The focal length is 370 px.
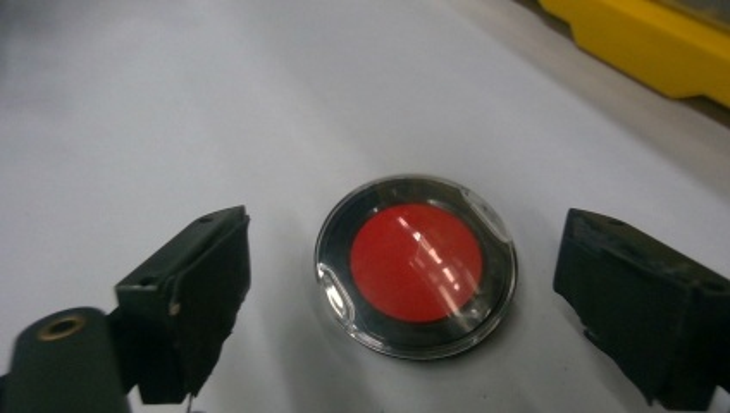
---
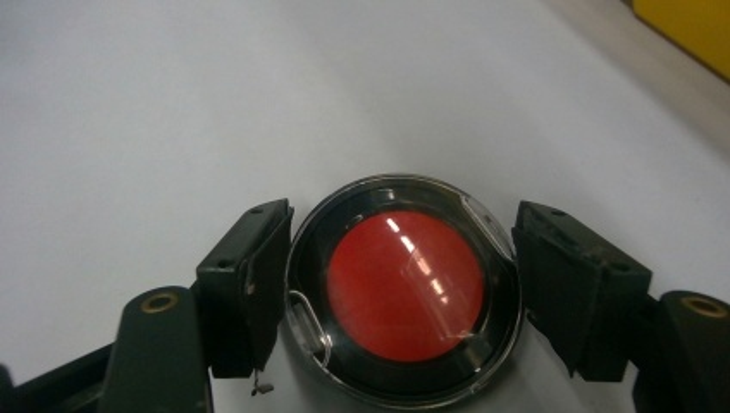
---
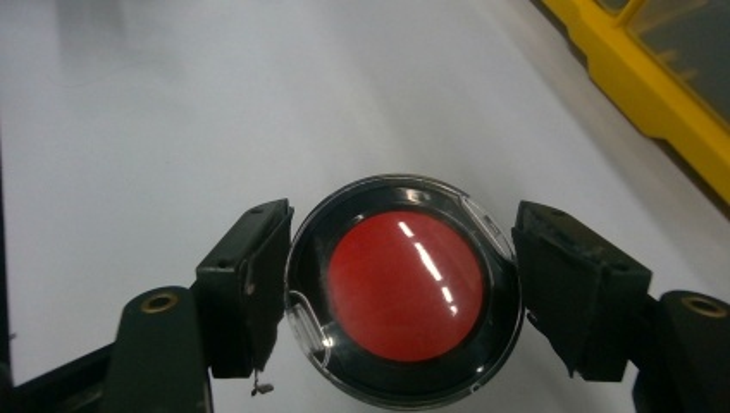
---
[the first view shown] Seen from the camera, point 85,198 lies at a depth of 14.6 cm.
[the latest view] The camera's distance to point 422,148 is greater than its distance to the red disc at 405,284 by 12.3 cm.
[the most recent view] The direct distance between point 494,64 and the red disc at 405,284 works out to 19.6 cm.
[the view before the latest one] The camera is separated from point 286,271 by 8.8 cm.
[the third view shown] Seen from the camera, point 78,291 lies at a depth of 17.2 cm.
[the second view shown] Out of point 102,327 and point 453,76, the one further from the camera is point 453,76.
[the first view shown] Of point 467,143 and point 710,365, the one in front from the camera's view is point 710,365.
